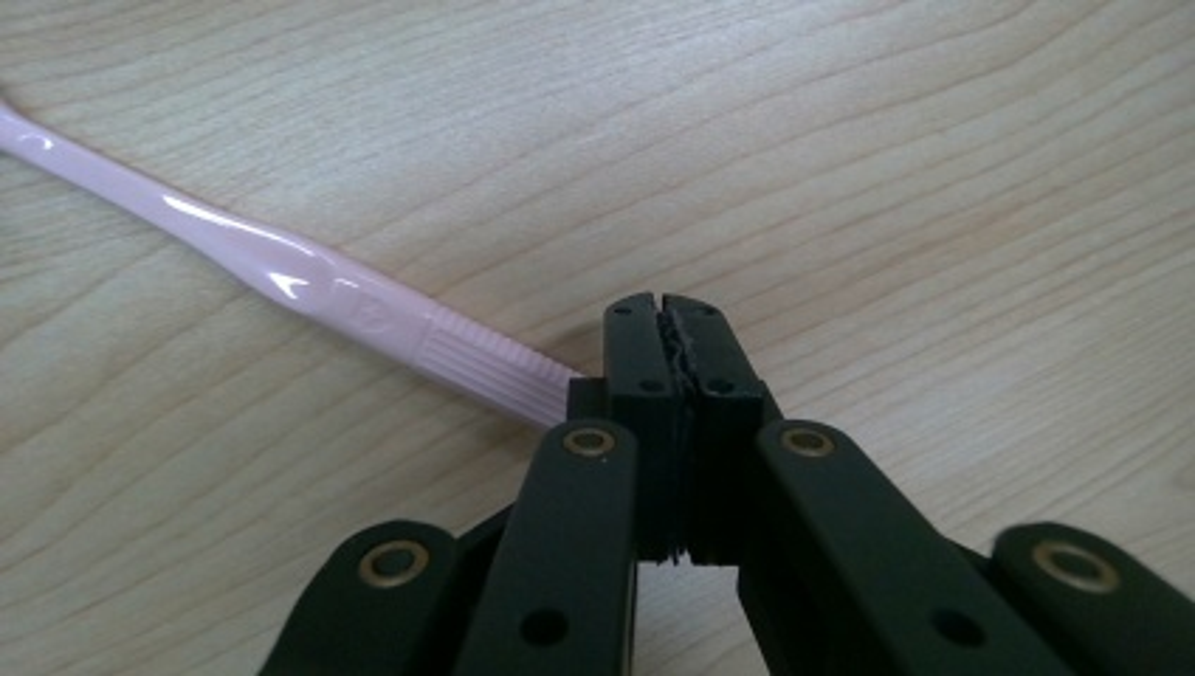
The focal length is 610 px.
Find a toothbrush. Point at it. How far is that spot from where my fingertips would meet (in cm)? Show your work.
Where the fingertips would meet: at (652, 349), depth ≈ 11.2 cm
Toothbrush: at (353, 302), depth ≈ 10.8 cm
Forward = object depth - fingertip depth = 10.8 - 11.2 = -0.4 cm
Right of the fingertips ≈ -5.3 cm
Down from the fingertips ≈ -0.8 cm
Total distance = √(forward² + right² + down²) = √((-0.4)² + (-5.3)² + (-0.8)²) = 5.4 cm
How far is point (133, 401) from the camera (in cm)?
10.4
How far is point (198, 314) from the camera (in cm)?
10.4
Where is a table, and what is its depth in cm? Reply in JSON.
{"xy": [917, 170], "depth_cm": 12.5}
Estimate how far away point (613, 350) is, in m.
0.087
